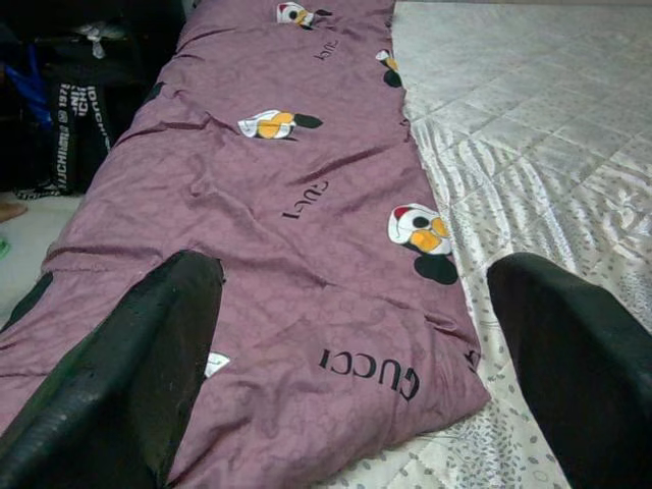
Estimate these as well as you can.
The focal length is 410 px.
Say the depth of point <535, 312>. About 0.083m.
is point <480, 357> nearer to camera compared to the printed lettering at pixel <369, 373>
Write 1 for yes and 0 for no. 0
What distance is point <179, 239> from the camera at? About 0.506m.
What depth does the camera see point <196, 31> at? About 0.990m.
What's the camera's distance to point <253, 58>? About 0.889m.
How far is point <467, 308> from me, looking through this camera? About 0.468m.
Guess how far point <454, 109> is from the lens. About 0.800m.
